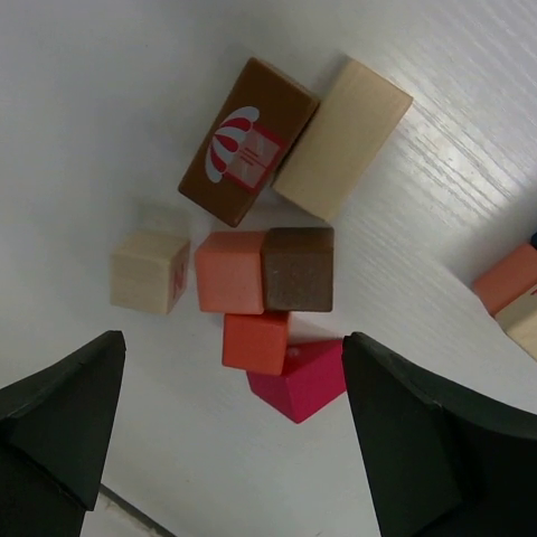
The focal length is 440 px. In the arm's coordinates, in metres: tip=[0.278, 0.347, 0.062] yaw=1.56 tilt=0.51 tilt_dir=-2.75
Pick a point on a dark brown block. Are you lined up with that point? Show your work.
Dark brown block: pixel (266, 111)
Going straight down, the gripper lands at: (256, 282)
Gap right in the image: about 0.002 m
Gap up in the image: about 0.070 m
Image right, in the arm's axes = (cos(yaw), sin(yaw)) = (cos(1.56), sin(1.56)) = (0.011, 1.000)
Image up, in the arm's axes = (-sin(yaw), cos(yaw)) = (-1.000, 0.011)
Move = gap right * image right + gap up * image up = 0.002 * (0.011, 1.000) + 0.070 * (-1.000, 0.011) = (-0.070, 0.003) m
Target = tip + move = (0.278, 0.347) + (-0.070, 0.003) = (0.208, 0.350) m
Distance to move = sqrt((-0.070)^2 + 0.003^2) = 0.070 m
Lined up (within 0.02 m)? 0.070 >= 0.02, so no
